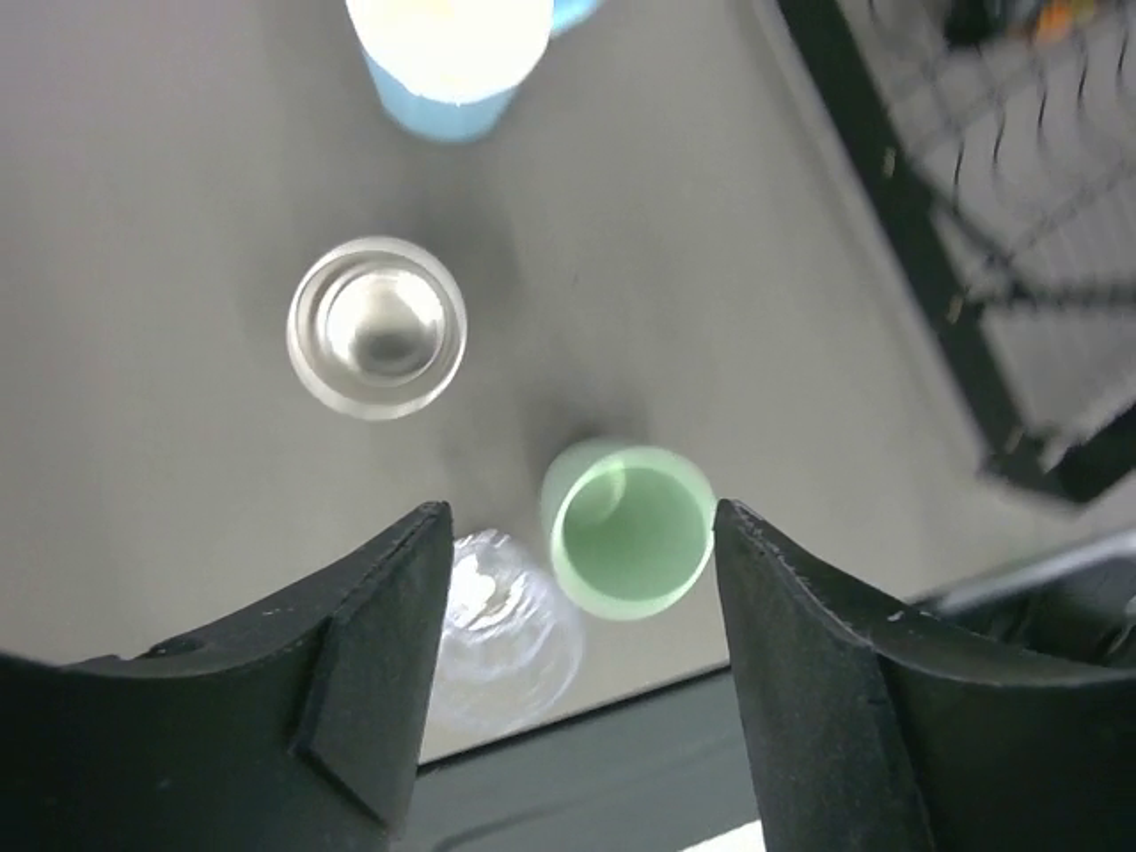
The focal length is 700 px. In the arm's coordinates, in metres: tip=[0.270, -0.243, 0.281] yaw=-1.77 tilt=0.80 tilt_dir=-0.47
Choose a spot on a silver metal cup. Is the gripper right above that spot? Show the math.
Silver metal cup: at (377, 318)
Spot straight below the gripper: (468, 412)
Gap right in the image ≈ -0.050 m
Gap up in the image ≈ 0.054 m
Image right, in the arm's axes = (cos(yaw), sin(yaw)) = (cos(-1.77), sin(-1.77)) = (-0.198, -0.980)
Image up, in the arm's axes = (-sin(yaw), cos(yaw)) = (0.980, -0.198)
Move = gap right × image right + gap up × image up = -0.050 × (-0.198, -0.980) + 0.054 × (0.980, -0.198) = (0.063, 0.038) m
New position = tip + move = (0.270, -0.243) + (0.063, 0.038) = (0.333, -0.205) m
Length of the move = √(0.063² + 0.038²) = 0.074 m
Lined up (within 0.02 m)? 0.074 ≥ 0.02, so no
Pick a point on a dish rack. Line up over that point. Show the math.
Dish rack: at (991, 155)
Spot straight below the gripper: (468, 412)
Gap right in the image ≈ 0.332 m
Gap up in the image ≈ 0.158 m
Image right, in the arm's axes = (cos(yaw), sin(yaw)) = (cos(-1.77), sin(-1.77)) = (-0.198, -0.980)
Image up, in the arm's axes = (-sin(yaw), cos(yaw)) = (0.980, -0.198)
Move = gap right × image right + gap up × image up = 0.332 × (-0.198, -0.980) + 0.158 × (0.980, -0.198) = (0.089, -0.357) m
New position = tip + move = (0.270, -0.243) + (0.089, -0.357) = (0.359, -0.600) m
Length of the move = √(0.089² + (-0.357)²) = 0.368 m
Lined up before the move (within 0.02 m)? 0.368 ≥ 0.02, so no
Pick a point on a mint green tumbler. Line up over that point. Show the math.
Mint green tumbler: at (625, 510)
Spot straight below the gripper: (468, 412)
Gap right in the image ≈ 0.093 m
Gap up in the image ≈ -0.062 m
Image right, in the arm's axes = (cos(yaw), sin(yaw)) = (cos(-1.77), sin(-1.77)) = (-0.198, -0.980)
Image up, in the arm's axes = (-sin(yaw), cos(yaw)) = (0.980, -0.198)
Move = gap right × image right + gap up × image up = 0.093 × (-0.198, -0.980) + (-0.062) × (0.980, -0.198) = (-0.079, -0.079) m
New position = tip + move = (0.270, -0.243) + (-0.079, -0.079) = (0.191, -0.322) m
Length of the move = √((-0.079)² + (-0.079)²) = 0.112 m
Lined up before the move (within 0.02 m)? 0.112 ≥ 0.02, so no
